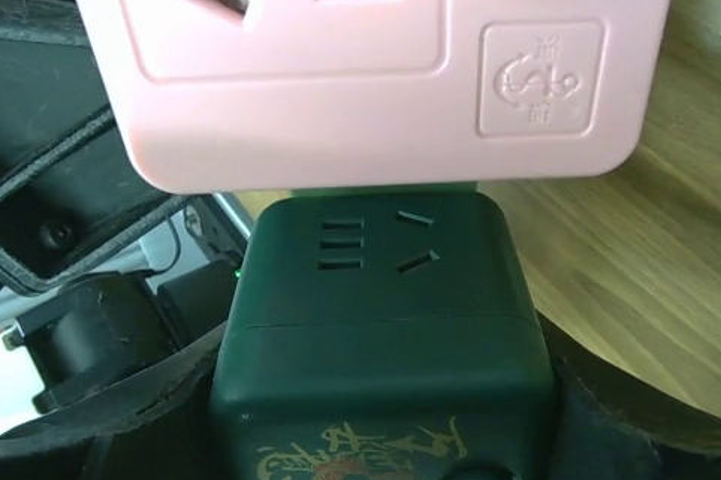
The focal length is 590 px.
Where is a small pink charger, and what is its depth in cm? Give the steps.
Pixel: (299, 32)
Edge pixels: (90, 34), (661, 34)
Size in pixels = 661 - 90 = 571 px
Physical size ≈ 7.5 cm
Depth = focal length × physical size / size in pixels = 590 × 7.5 / 571 = 7.7 cm
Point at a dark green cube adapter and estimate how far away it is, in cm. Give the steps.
Pixel: (383, 392)
Edge pixels: (214, 385), (549, 366)
Size in pixels = √((549 - 214)² + (385 - 366)²) = 336 px
Physical size ≈ 5.1 cm
Depth = focal length × physical size / size in pixels = 590 × 5.1 / 336 = 9.0 cm
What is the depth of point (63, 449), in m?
0.062
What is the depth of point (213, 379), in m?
0.099
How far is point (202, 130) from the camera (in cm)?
8.4
